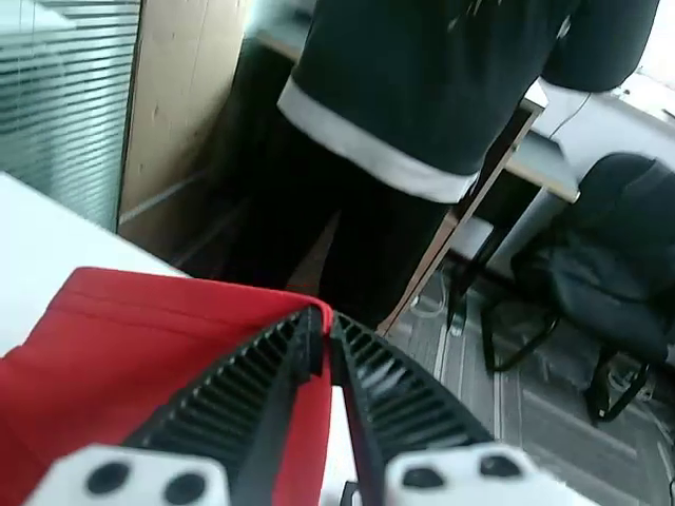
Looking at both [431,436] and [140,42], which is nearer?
[431,436]

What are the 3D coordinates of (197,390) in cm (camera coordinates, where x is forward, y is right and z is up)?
(9.7, -3.0, -2.8)

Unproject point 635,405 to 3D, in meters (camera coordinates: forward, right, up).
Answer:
(2.026, 1.221, -0.646)

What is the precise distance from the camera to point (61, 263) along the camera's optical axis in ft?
1.644

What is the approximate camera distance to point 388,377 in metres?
0.105

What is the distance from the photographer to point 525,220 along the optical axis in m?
2.065

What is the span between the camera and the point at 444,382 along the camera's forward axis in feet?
5.480

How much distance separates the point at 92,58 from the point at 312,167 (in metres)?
0.680

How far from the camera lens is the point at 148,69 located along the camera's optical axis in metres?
1.252

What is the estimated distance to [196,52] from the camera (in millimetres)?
1389

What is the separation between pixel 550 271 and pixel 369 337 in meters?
1.822

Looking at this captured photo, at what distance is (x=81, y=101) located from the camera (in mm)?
1149

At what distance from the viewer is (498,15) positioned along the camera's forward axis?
2.003 feet

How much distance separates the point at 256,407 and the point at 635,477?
2034 millimetres

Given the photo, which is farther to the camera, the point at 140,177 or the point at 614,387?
the point at 614,387

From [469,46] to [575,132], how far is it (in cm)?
145.0

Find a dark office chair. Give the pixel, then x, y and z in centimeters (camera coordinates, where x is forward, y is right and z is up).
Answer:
(591,296), at (173.8, 88.5, -15.8)

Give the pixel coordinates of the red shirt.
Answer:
(138, 359)

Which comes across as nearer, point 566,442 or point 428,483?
point 428,483
